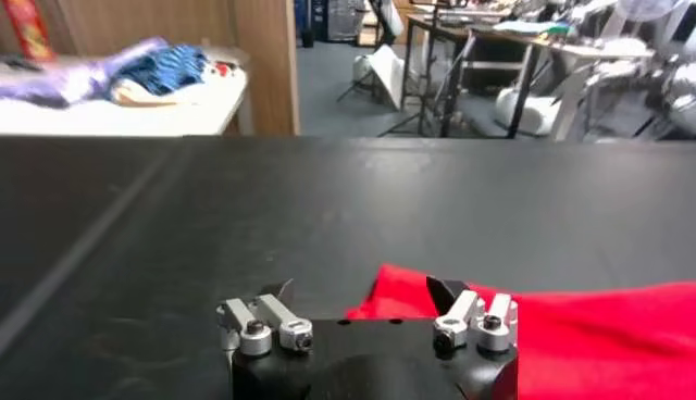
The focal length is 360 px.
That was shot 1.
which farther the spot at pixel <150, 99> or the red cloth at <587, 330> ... the spot at pixel <150, 99>
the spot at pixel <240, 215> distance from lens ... 39.4 cm
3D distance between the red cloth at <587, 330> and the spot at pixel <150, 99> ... 75.6 cm
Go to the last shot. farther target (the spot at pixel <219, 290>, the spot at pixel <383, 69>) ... the spot at pixel <383, 69>
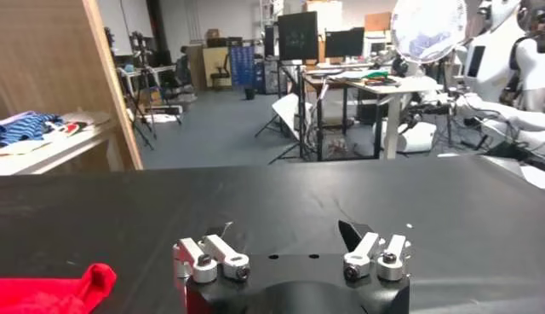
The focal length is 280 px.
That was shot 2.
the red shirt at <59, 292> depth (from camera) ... 30.1 cm
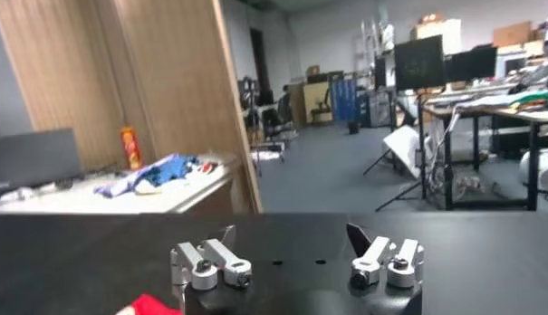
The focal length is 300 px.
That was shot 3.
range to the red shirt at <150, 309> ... 37.5 cm
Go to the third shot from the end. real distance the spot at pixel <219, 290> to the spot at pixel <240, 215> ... 11.1 cm
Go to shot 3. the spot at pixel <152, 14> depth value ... 143.4 cm
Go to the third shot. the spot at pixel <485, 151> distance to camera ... 315.8 cm
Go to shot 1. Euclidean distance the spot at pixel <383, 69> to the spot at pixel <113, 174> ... 288.4 cm
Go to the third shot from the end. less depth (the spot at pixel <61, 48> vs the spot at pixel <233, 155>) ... the spot at pixel <233, 155>
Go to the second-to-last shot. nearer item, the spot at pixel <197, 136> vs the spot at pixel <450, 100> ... the spot at pixel <450, 100>
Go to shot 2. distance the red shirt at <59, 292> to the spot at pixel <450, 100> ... 153.8 cm
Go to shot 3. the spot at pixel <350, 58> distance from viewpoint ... 688.5 cm
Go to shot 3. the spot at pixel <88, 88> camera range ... 170.2 cm
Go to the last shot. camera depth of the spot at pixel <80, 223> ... 82.1 cm
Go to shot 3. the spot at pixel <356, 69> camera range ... 688.8 cm
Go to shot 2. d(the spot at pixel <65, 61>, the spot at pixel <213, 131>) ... 252.5 cm
